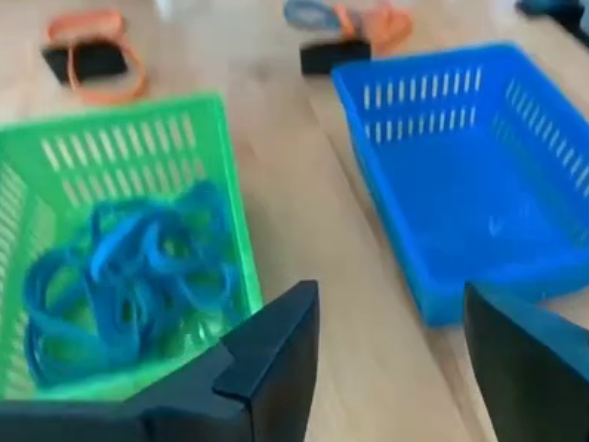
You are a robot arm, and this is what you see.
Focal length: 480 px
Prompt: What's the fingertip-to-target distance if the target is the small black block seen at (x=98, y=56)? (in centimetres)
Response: My estimate: 32.9 cm.

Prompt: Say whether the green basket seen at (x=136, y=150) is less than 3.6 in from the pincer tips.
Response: no

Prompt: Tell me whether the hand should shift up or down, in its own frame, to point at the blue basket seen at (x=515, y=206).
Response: It's down.

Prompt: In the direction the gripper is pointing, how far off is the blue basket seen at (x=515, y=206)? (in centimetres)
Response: That'd be 16.6 cm.

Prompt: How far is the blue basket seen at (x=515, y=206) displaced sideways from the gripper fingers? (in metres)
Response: Roughly 0.084 m to the right.

